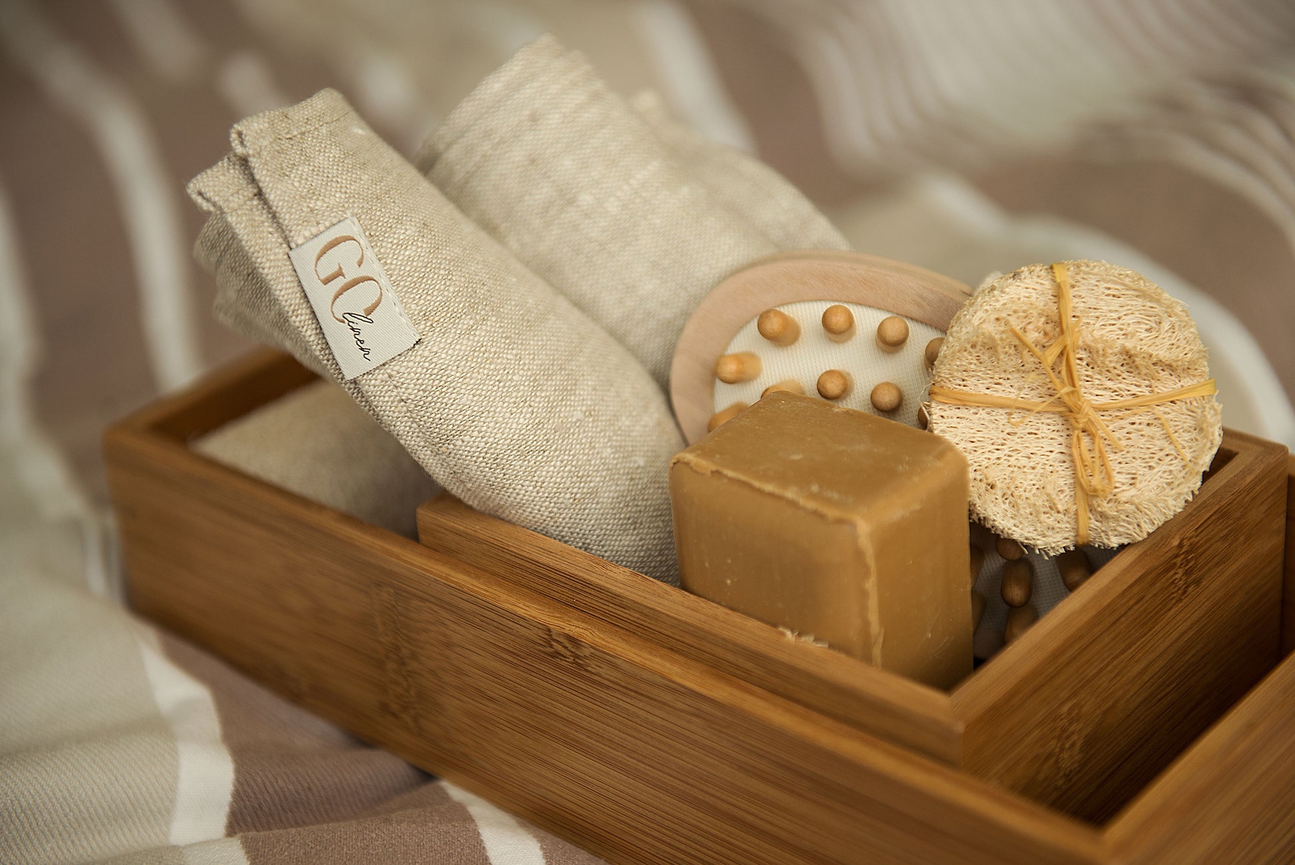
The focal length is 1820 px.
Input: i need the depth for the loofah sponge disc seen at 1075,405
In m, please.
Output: about 0.44 m
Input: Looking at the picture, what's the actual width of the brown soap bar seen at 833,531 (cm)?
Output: about 5 cm
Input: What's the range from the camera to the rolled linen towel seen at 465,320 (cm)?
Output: about 48 cm
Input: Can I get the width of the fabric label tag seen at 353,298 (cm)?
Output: about 2 cm
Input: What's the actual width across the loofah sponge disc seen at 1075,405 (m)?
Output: about 0.07 m
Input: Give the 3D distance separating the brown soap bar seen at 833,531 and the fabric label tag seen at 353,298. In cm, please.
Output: about 14 cm
